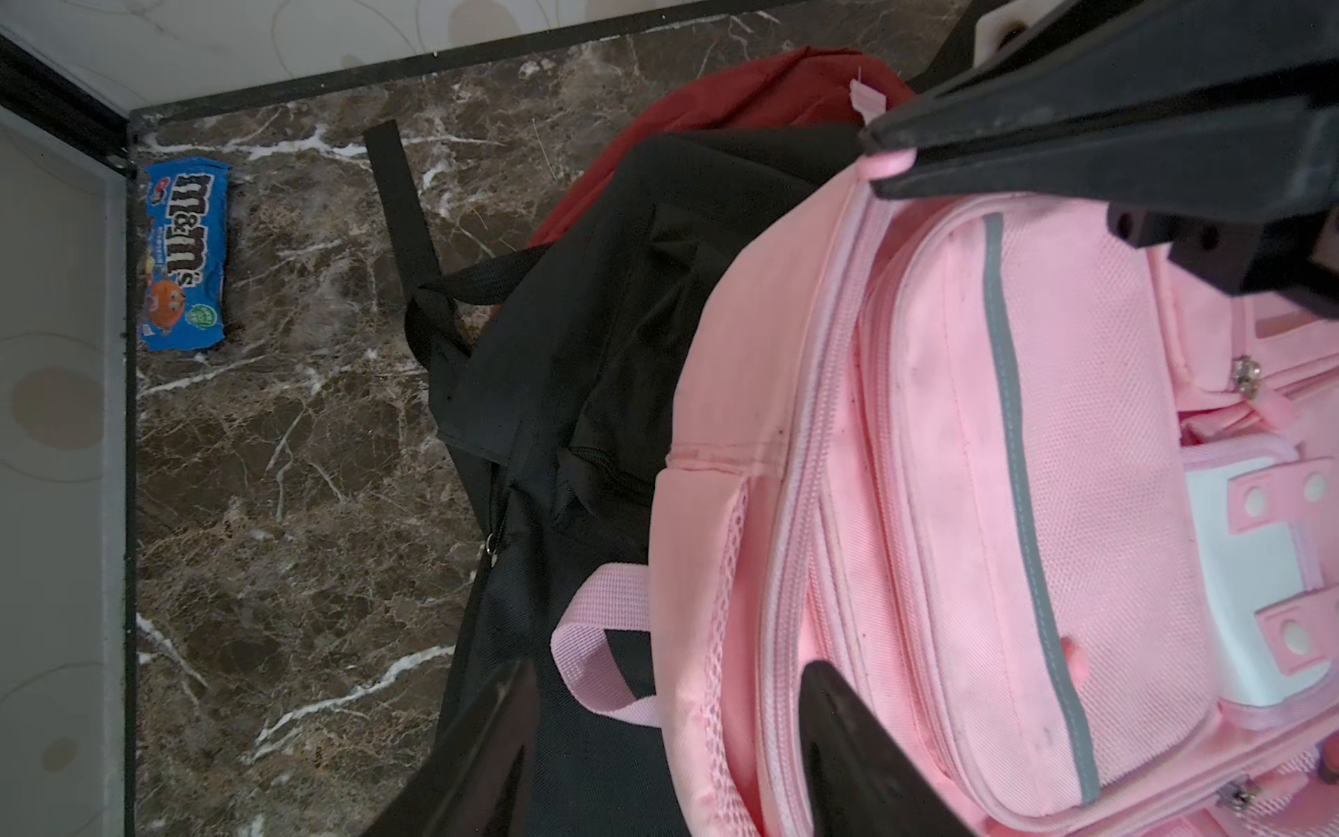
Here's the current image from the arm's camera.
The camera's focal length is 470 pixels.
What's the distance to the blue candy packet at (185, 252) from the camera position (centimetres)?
32.8 centimetres
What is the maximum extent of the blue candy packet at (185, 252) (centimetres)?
13.3 centimetres
